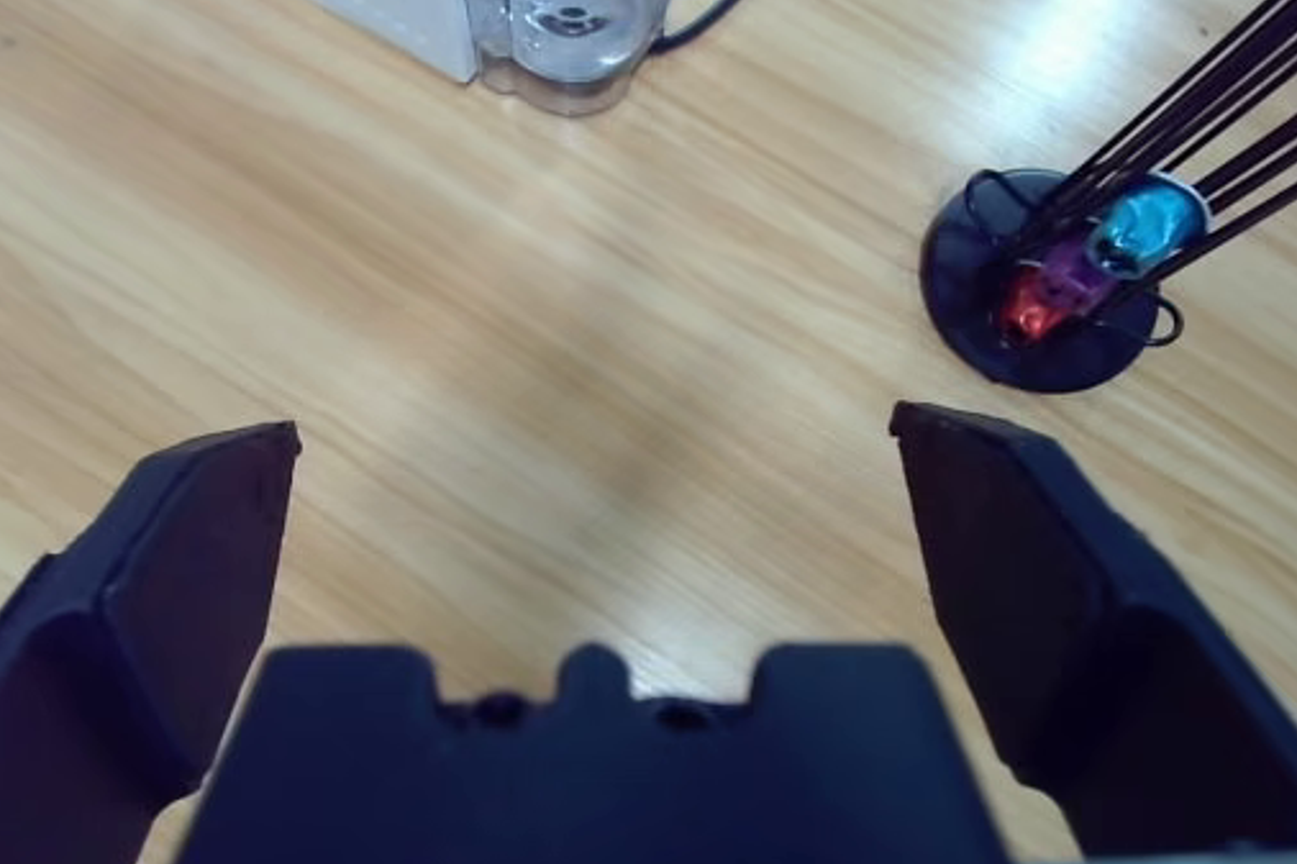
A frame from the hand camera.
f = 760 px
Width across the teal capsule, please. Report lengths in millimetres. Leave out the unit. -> 25
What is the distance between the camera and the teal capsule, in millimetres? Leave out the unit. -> 257
